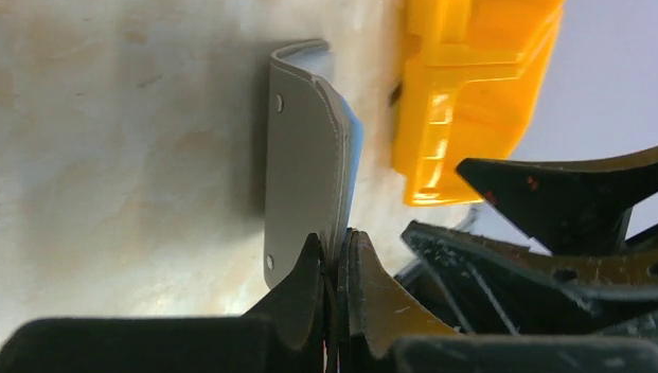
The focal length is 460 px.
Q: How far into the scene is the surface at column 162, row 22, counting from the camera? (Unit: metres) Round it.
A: 0.15 metres
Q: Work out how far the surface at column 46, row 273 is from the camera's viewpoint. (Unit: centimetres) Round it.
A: 15 centimetres
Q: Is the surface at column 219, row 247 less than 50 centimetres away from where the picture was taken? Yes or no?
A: Yes
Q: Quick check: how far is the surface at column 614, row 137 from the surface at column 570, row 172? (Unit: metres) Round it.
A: 0.59 metres
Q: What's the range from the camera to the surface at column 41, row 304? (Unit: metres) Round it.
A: 0.15 metres
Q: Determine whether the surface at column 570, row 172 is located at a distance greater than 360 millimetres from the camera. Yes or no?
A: No
